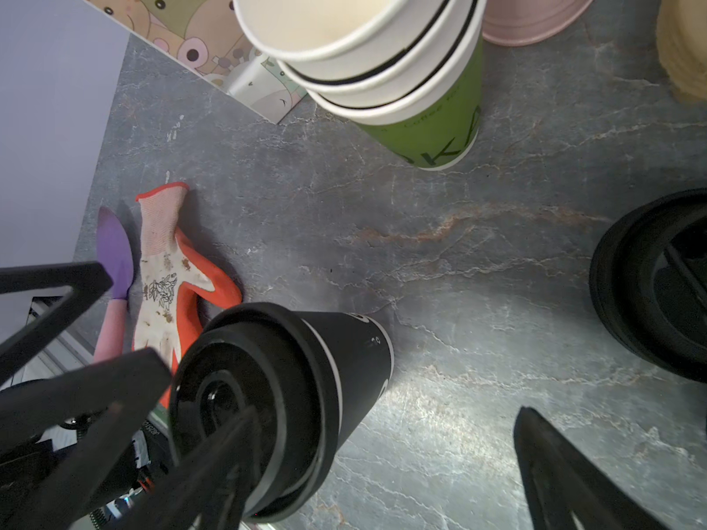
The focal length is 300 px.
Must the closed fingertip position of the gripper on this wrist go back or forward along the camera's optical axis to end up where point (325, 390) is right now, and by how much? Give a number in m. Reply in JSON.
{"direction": "forward", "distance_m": 0.023}

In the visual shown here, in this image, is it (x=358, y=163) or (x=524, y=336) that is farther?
(x=358, y=163)

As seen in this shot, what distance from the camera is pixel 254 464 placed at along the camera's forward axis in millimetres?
105

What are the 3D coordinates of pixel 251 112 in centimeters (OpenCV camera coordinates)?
(-10.3, -14.6, 31.3)

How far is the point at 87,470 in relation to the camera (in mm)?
89

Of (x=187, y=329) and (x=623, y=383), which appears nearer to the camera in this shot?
(x=623, y=383)

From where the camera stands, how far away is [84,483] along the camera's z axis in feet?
0.285

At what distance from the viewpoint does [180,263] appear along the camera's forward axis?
1.022ft

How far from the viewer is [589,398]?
0.164 m

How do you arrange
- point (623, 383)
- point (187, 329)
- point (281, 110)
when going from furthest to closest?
point (187, 329) → point (281, 110) → point (623, 383)

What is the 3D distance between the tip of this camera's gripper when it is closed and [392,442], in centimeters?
14.8

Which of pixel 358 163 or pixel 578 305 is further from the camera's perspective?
pixel 358 163

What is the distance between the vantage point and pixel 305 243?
0.887 feet

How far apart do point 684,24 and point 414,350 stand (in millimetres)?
208

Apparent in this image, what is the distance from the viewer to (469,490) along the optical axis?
0.194 meters

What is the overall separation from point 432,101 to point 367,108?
2.8 cm

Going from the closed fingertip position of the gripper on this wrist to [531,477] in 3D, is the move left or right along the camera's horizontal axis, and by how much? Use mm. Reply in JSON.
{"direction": "right", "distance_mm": 41}

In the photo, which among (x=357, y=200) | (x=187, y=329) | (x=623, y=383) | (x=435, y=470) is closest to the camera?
(x=623, y=383)

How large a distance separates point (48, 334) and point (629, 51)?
33.9 cm

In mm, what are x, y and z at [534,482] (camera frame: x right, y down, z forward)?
(52, 58, 82)

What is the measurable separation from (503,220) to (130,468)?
43.8 cm

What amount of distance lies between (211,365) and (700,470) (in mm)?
245

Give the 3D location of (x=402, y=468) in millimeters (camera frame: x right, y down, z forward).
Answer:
(37, 138, 217)

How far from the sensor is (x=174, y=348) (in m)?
0.310

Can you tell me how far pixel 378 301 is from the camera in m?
0.233

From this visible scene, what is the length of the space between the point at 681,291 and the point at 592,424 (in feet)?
0.283

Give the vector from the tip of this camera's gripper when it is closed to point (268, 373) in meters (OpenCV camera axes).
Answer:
(-0.040, -0.012, 0.015)
